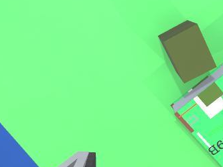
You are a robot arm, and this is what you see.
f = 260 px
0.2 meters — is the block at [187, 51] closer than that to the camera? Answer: No
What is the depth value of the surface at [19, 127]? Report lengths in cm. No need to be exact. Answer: 33 centimeters
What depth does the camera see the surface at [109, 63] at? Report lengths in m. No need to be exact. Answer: 0.30 meters
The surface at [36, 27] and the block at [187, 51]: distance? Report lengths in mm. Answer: 163 millimeters
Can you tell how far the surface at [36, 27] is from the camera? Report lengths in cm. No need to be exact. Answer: 29 centimeters
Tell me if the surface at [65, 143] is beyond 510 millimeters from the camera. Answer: No
